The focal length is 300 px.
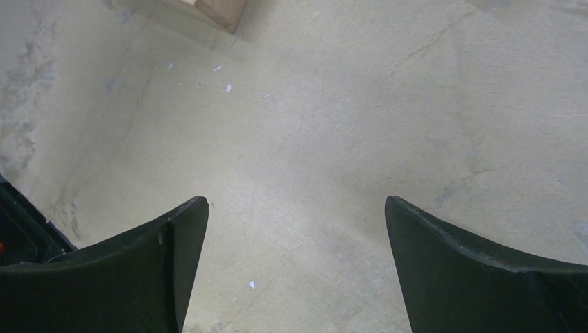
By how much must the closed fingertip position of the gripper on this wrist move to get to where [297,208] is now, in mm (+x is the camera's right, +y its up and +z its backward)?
(0, -13, -81)

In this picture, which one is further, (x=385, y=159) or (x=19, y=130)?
(x=19, y=130)

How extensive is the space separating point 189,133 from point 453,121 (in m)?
0.21

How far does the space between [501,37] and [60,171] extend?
0.44m

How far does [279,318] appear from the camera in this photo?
0.774 ft

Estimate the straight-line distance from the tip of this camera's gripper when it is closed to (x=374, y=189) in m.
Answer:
0.08

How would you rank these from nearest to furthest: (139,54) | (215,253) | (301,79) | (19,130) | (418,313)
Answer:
(418,313) < (301,79) < (215,253) < (139,54) < (19,130)

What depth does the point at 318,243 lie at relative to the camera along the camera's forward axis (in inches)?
8.83

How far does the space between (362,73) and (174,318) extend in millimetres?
185

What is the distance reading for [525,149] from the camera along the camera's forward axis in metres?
0.18

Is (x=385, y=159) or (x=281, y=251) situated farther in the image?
(x=281, y=251)

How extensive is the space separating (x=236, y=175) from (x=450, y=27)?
0.19 m

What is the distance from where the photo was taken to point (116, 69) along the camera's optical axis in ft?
1.02

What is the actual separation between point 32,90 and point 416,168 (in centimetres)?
44.8

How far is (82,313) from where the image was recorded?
0.210 ft

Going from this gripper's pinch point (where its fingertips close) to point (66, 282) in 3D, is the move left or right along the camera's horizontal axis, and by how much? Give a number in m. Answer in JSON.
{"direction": "left", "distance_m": 0.045}

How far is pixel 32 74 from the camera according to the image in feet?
1.20

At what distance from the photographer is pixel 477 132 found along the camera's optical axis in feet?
0.61

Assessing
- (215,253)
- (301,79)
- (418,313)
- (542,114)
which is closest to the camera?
(418,313)

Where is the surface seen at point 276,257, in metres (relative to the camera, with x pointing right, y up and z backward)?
(-0.018, -0.068, -0.237)

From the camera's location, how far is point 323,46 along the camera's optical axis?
22.5 centimetres

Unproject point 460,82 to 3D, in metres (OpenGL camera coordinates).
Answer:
(0.102, 0.057, -0.190)

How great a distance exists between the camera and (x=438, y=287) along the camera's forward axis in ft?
0.31

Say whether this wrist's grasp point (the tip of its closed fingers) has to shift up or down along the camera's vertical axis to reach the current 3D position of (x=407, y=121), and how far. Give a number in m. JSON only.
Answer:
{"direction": "up", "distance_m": 0.049}

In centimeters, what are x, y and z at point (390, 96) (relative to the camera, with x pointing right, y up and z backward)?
(6.2, 5.1, -20.6)

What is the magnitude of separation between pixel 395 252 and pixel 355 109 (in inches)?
4.43

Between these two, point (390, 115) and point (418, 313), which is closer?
point (418, 313)
